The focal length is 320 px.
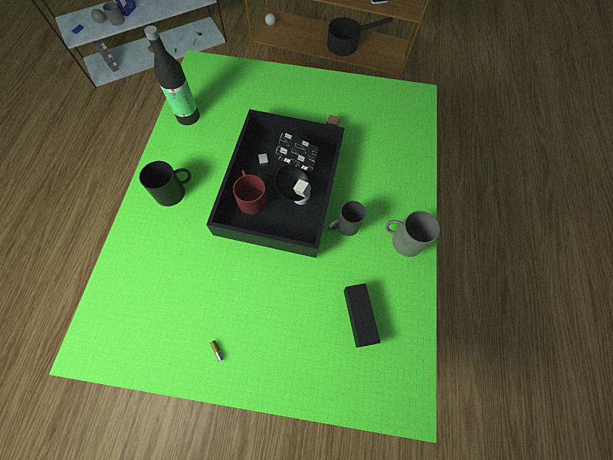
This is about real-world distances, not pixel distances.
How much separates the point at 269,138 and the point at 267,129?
3.1cm

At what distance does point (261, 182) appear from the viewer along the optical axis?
2.979ft

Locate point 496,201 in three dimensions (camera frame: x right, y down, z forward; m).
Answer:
(1.018, -0.154, 1.733)

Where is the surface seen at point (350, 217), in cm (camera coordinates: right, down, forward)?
(12.9, -3.7, 94.4)

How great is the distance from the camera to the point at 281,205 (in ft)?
3.126

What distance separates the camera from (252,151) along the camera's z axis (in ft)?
3.357

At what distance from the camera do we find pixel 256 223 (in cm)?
92.9

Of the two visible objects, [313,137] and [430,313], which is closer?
[430,313]

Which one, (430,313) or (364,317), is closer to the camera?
(364,317)

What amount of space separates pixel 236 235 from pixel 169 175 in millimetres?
286

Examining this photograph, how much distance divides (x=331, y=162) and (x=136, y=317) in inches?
27.57

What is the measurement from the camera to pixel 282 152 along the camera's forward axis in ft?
2.981

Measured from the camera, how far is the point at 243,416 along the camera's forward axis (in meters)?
1.314

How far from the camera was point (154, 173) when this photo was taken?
0.920 m

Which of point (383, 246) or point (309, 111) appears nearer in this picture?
point (383, 246)

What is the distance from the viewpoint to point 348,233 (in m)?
0.908

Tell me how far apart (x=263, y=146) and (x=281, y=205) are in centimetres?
22.0
